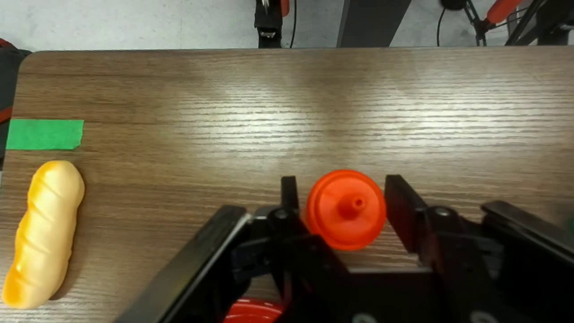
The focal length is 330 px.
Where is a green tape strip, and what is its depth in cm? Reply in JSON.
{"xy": [44, 134], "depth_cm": 25.2}
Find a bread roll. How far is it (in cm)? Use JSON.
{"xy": [47, 233], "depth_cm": 22.0}
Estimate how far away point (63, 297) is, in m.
0.234
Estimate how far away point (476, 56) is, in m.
0.254
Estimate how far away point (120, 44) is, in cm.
103.5
